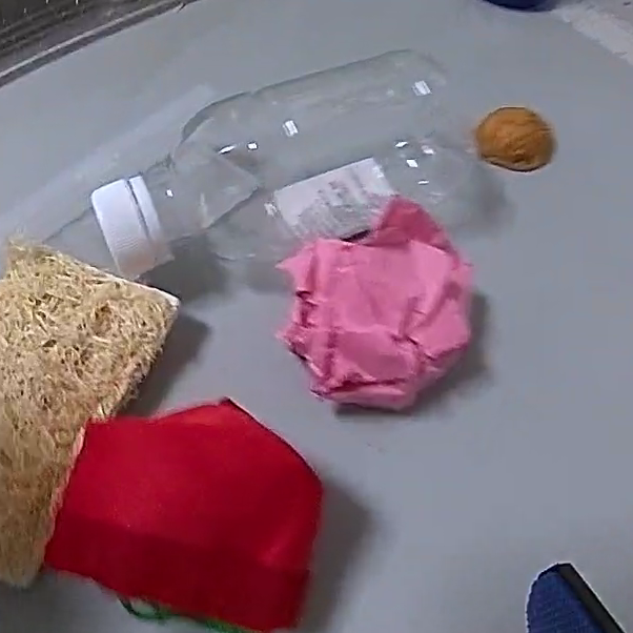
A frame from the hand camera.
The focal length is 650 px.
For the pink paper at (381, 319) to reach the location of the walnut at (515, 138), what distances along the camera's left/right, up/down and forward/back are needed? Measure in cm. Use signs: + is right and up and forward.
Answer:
(7.1, 8.4, 5.9)
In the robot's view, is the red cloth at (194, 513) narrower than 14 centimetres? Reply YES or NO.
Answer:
YES
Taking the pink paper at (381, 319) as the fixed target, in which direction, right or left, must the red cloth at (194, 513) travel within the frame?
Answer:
right
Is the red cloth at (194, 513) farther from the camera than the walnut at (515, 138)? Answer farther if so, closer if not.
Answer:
closer
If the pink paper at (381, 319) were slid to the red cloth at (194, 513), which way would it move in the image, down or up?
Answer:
down
